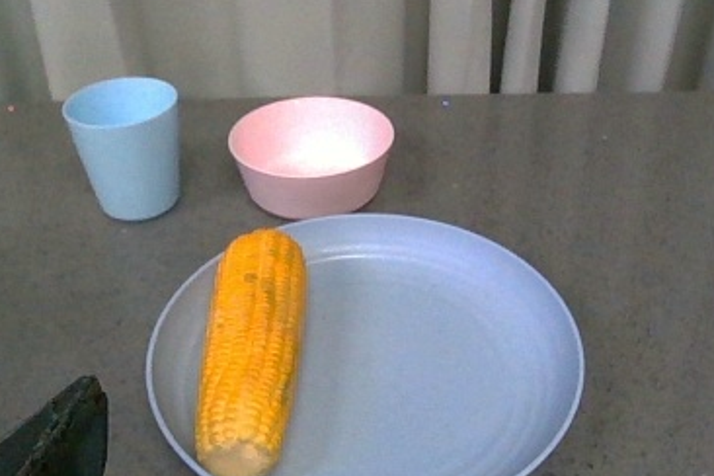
- The corn at <250, 361>, left of the hand or right of it?
- left
- The plate at <441, 356>, left of the hand or right of it?
- right
- How far forward along the approach axis does the plate at <441, 356> sit relative to the gripper's fingertips in centimeters?
- 25.7cm
